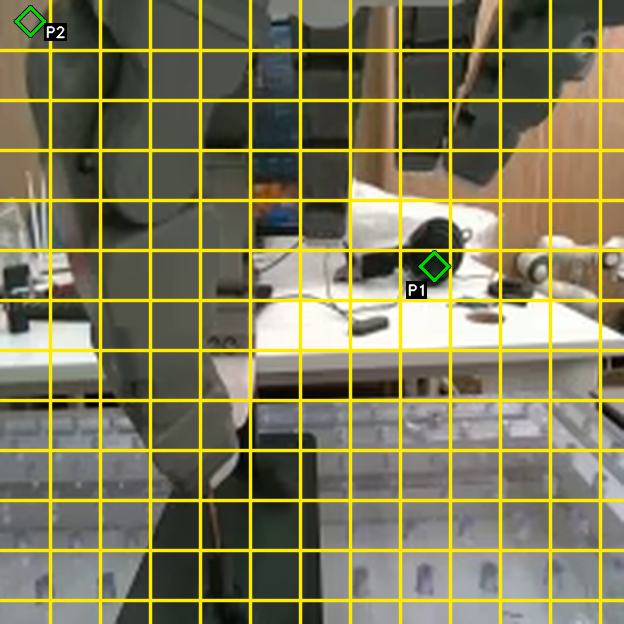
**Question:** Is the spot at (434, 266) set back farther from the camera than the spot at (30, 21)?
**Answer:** No

